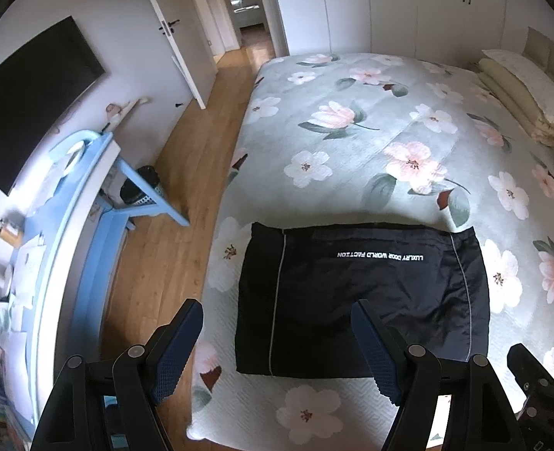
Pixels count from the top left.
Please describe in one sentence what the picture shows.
The picture shows a bedroom viewed from above, with a folded black garment on a flower-patterned bed, a desk to the left, an open door in the background, and dark gripper parts along the lower edge.

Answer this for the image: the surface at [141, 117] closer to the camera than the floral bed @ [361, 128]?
No.

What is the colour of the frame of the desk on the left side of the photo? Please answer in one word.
Blue

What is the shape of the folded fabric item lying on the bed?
The folded fabric item is roughly rectangular.

